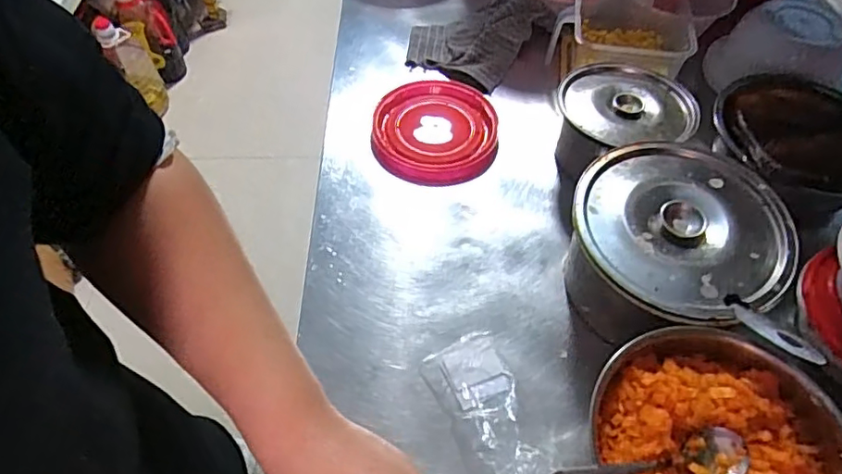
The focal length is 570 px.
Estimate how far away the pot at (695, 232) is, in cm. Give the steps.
Endpoints: (565, 256), (799, 256)
True size ≈ 23.3 cm
Apparent size = 799 - 565 = 234 px
Depth = focal length * true size / apparent size = 570 * 23.3 / 234 = 56.8 cm
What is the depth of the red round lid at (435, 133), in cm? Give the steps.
Endpoints: (370, 132), (497, 132)
True size ≈ 16.1 cm
Apparent size = 497 - 370 = 127 px
Depth = focal length * true size / apparent size = 570 * 16.1 / 127 = 72.3 cm
